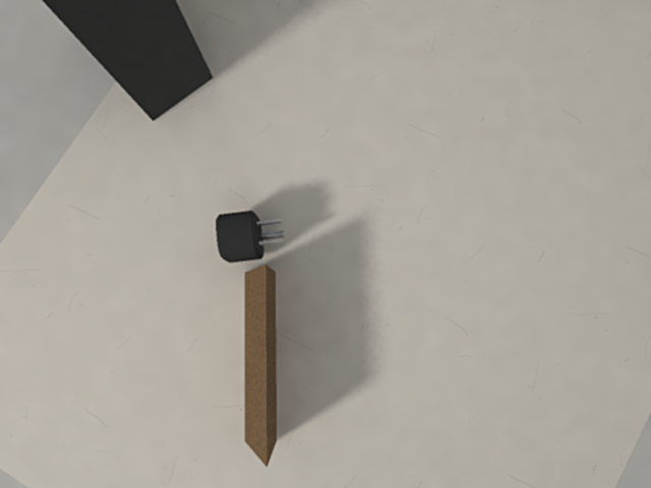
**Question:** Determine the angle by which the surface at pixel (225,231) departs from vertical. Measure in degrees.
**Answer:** Around 89°.

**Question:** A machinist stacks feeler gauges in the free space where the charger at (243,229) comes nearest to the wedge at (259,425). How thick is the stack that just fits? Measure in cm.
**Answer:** Around 0.7cm.

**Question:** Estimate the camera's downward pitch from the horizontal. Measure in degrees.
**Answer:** Around 82°.

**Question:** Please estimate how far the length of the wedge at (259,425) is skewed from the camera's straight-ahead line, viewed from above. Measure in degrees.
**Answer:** Around 2°.

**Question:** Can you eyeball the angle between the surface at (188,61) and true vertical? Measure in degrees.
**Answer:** Around 0°.

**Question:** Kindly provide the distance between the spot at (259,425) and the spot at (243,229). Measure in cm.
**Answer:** Around 11.3cm.

